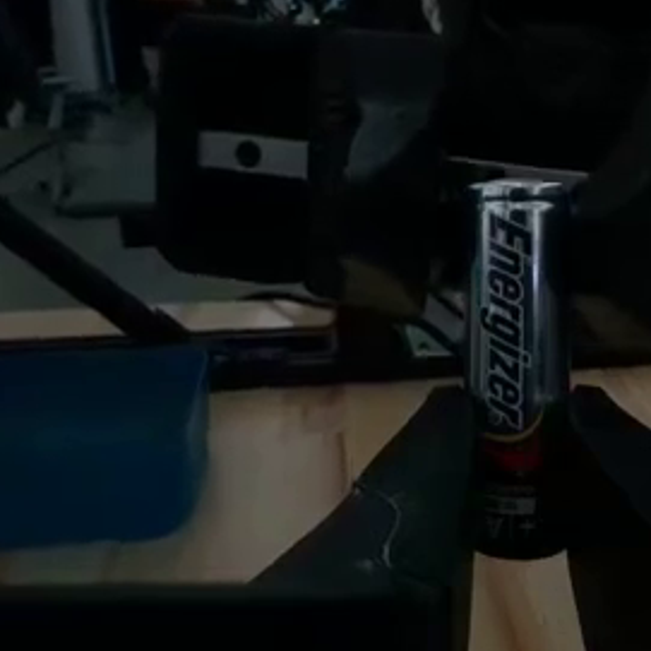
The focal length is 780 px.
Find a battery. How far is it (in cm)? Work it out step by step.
Position in the image: (515, 296)
Edges: (514, 558), (518, 181)
Size in pixels = sqrt((518 - 514)^2 + (558 - 181)^2) = 377 px
Real size ≈ 4.9 cm
Depth = focal length * real size / size in pixels = 780 * 4.9 / 377 = 10.1 cm
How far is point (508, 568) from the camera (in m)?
0.43
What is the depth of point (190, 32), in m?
0.17
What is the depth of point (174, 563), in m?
0.44
